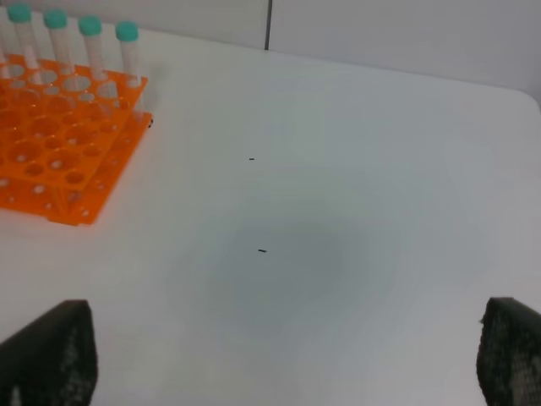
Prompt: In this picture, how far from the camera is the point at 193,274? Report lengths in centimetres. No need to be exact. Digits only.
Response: 45

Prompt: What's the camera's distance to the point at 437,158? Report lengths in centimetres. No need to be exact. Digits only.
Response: 58

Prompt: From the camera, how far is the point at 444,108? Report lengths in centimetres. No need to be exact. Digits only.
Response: 65

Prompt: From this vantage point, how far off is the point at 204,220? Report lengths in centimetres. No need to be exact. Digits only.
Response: 49

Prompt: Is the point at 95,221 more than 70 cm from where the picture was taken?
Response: No.

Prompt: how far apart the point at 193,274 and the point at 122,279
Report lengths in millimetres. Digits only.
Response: 59

